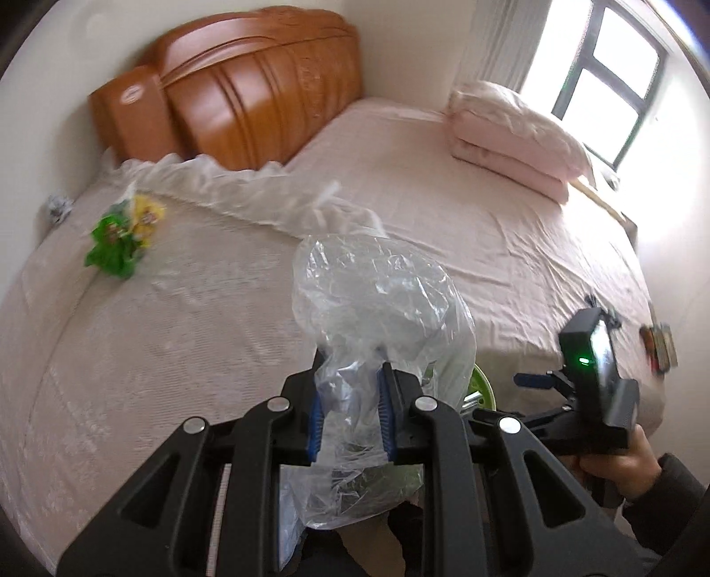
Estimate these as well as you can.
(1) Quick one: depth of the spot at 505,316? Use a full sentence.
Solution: The range from the camera to the spot at 505,316 is 0.615 metres.
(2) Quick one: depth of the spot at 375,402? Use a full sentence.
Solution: The range from the camera to the spot at 375,402 is 0.097 metres.
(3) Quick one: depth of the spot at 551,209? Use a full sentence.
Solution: The range from the camera to the spot at 551,209 is 0.956 metres.
